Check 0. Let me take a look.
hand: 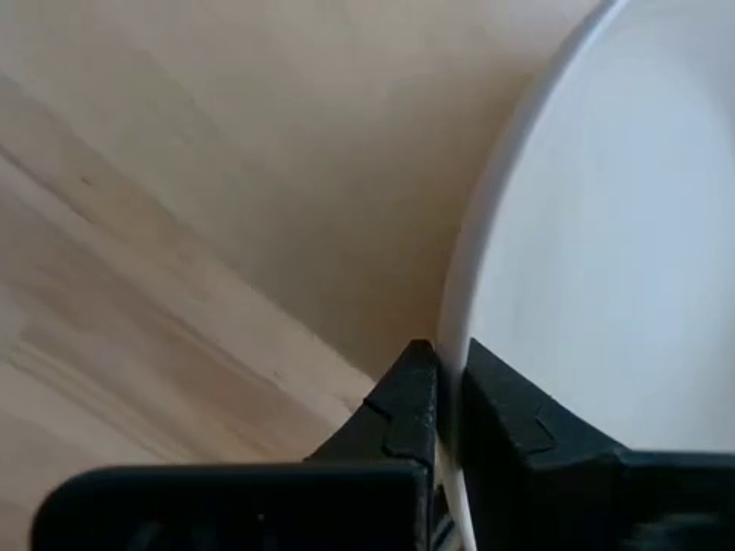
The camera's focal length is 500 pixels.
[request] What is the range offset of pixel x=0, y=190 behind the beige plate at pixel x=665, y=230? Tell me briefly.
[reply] About 2.2 inches.
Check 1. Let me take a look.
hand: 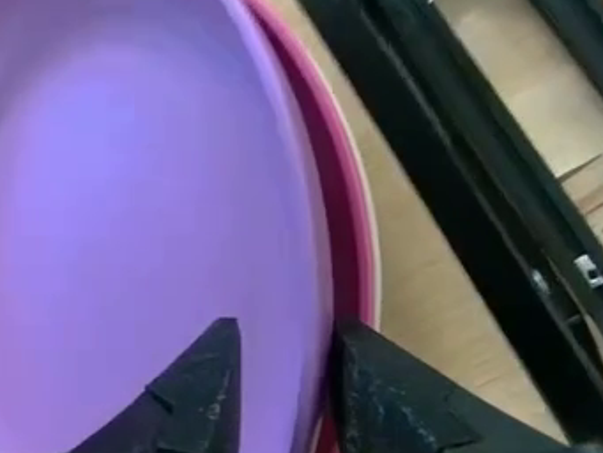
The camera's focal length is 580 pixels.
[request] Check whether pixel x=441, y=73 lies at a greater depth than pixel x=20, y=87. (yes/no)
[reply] yes
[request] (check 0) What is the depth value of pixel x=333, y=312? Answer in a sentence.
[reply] It's about 11.4 inches away.
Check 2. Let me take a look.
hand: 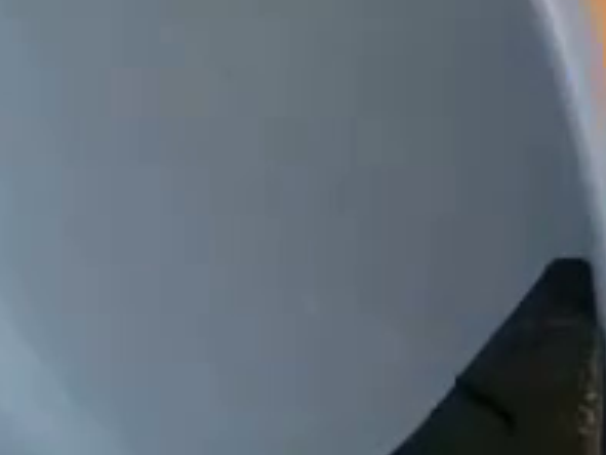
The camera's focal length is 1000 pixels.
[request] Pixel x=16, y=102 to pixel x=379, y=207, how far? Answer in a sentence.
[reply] They're about 3.2 inches apart.
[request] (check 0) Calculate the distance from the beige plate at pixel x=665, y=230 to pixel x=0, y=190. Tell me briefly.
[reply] Straight line: 10.4 inches.
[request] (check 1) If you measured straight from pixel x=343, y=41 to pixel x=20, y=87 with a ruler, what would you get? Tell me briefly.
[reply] About 4.4 inches, straight-line.
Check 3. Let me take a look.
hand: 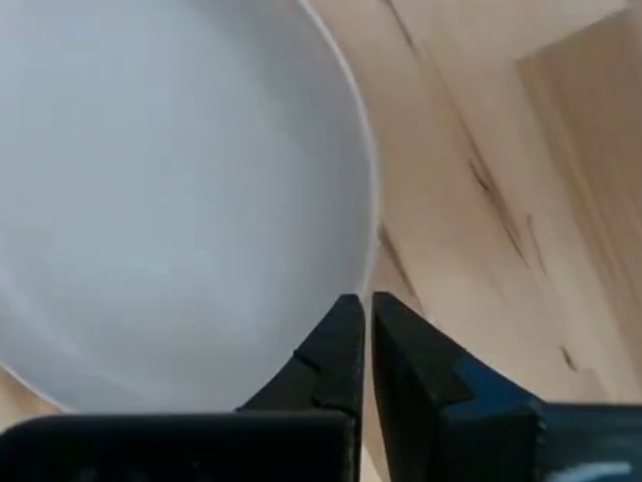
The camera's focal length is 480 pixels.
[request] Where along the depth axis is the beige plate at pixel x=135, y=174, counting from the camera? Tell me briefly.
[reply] 7.1 inches.
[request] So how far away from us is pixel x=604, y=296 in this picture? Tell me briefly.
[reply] Depth: 5.9 inches.
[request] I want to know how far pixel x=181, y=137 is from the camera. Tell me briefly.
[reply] Depth: 6.7 inches.
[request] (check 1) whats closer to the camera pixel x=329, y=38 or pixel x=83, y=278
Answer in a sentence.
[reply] The closer one is pixel x=329, y=38.
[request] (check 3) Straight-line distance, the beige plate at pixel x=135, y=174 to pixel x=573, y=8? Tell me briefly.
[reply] Roughly 6.1 inches in a straight line.
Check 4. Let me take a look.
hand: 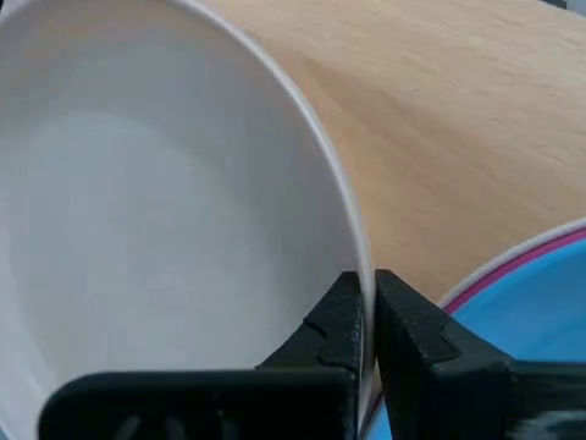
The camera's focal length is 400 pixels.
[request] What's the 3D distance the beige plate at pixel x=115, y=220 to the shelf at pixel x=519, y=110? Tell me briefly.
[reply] About 6.1 inches.
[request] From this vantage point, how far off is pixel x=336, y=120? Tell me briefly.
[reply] About 6.0 inches from the camera.
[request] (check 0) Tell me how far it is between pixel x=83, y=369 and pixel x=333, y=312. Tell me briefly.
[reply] Close to 5.0 inches.
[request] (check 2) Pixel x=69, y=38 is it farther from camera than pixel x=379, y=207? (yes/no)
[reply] yes
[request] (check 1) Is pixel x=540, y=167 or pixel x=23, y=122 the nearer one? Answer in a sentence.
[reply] That would be pixel x=23, y=122.
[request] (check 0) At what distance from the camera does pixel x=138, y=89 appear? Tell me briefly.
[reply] Around 9.1 inches.
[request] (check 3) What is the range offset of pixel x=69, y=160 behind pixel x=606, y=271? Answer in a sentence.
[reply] Depth difference is 1.4 inches.
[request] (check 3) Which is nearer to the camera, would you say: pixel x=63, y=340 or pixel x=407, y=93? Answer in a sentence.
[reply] Pixel x=407, y=93 is nearer.
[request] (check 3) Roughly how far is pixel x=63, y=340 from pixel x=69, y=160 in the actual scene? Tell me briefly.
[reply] ~3.1 inches
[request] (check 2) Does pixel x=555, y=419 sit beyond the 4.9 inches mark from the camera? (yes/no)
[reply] no
